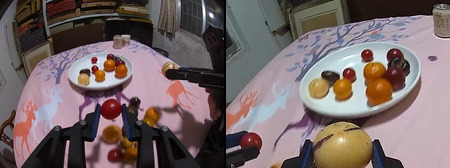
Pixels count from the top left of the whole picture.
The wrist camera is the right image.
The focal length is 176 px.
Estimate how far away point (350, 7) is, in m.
1.328
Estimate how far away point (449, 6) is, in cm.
38.1
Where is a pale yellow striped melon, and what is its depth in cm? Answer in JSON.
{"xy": [342, 153], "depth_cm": 10.1}
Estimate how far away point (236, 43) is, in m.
1.300
